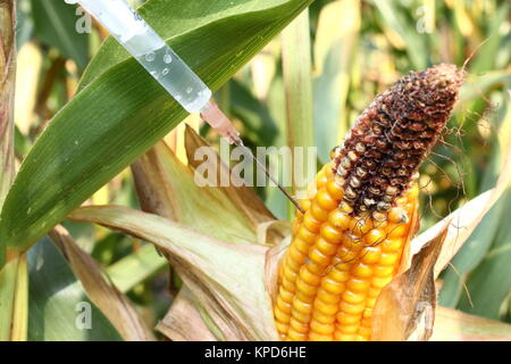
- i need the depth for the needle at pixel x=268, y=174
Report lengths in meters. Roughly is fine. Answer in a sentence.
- The needle at pixel x=268, y=174 lies at roughly 0.38 m from the camera.
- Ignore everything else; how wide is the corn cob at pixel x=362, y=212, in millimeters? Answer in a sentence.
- A grasp on the corn cob at pixel x=362, y=212 requires a jaw opening of about 38 mm.
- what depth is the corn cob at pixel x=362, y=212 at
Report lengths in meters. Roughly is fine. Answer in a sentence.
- From the viewpoint of this photo, the corn cob at pixel x=362, y=212 is 0.39 m away.
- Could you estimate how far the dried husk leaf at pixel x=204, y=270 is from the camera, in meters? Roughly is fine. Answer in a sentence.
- The dried husk leaf at pixel x=204, y=270 has a depth from the camera of 0.43 m.
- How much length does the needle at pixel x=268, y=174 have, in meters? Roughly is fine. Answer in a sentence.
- Measured along its longest side, the needle at pixel x=268, y=174 is about 0.04 m.
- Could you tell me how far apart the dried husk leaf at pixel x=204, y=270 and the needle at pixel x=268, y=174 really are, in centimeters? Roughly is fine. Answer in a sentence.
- Between the dried husk leaf at pixel x=204, y=270 and the needle at pixel x=268, y=174, the distance is 7 cm.
